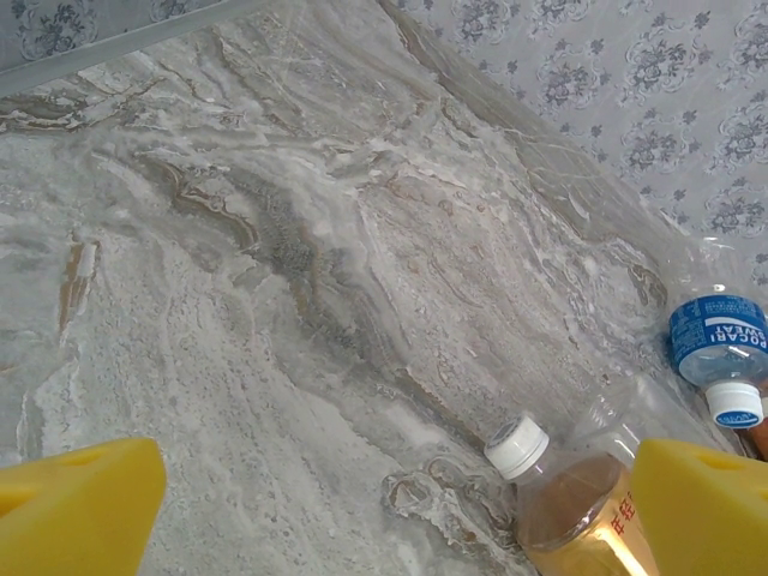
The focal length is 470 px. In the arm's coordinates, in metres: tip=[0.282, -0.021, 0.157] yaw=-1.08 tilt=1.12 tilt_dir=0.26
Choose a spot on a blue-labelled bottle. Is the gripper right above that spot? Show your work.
Blue-labelled bottle: at (718, 330)
Spot straight below the gripper: (255, 548)
Error right in the picture ≈ 0.297 m
Error up in the picture ≈ 0.147 m
Picture right, in the arm's axes = (cos(yaw), sin(yaw)) = (cos(-1.08), sin(-1.08)) = (0.471, -0.882)
Picture up, in the arm's axes = (-sin(yaw), cos(yaw)) = (0.882, 0.471)
Move = error right × picture right + error up × picture up = 0.297 × (0.471, -0.882) + 0.147 × (0.882, 0.471) = (0.270, -0.193) m
Target = tip + move = (0.282, -0.021) + (0.270, -0.193) = (0.552, -0.214) m
Length of the move = √(0.270² + (-0.193)²) = 0.332 m
Lined up (within 0.02 m)? 0.332 ≥ 0.02, so no
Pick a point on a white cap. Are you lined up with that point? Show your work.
White cap: at (519, 444)
Spot straight below the gripper: (255, 548)
Error right in the picture ≈ 0.109 m
Error up in the picture ≈ 0.045 m
Picture right, in the arm's axes = (cos(yaw), sin(yaw)) = (cos(-1.08), sin(-1.08)) = (0.471, -0.882)
Picture up, in the arm's axes = (-sin(yaw), cos(yaw)) = (0.882, 0.471)
Move = error right × picture right + error up × picture up = 0.109 × (0.471, -0.882) + 0.045 × (0.882, 0.471) = (0.091, -0.075) m
Target = tip + move = (0.282, -0.021) + (0.091, -0.075) = (0.373, -0.096) m
Length of the move = √(0.091² + (-0.075)²) = 0.118 m
Lined up (within 0.02 m)? 0.118 ≥ 0.02, so no
